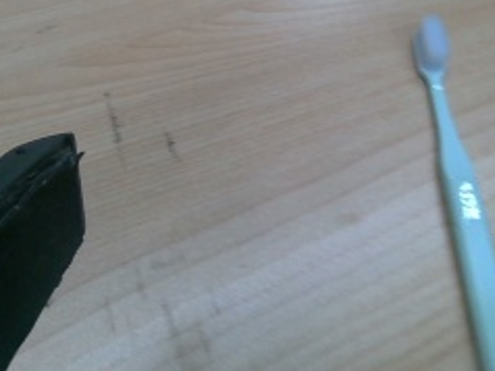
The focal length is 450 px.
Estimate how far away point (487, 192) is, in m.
0.181
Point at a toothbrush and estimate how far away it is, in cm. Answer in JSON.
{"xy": [491, 324], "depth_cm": 15.0}
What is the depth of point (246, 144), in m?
0.195
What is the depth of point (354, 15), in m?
0.238
